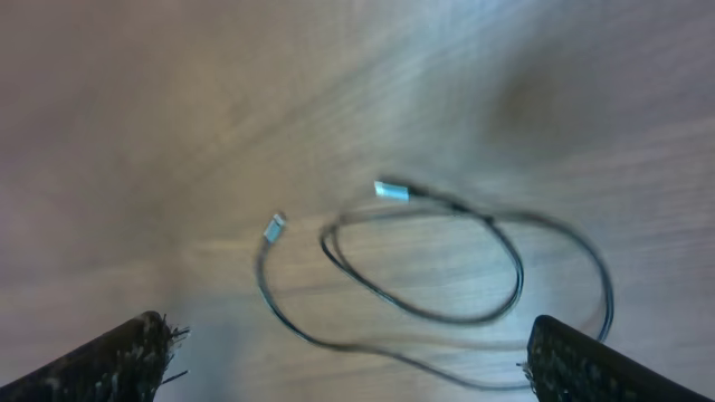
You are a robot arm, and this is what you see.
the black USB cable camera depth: 30.5 cm
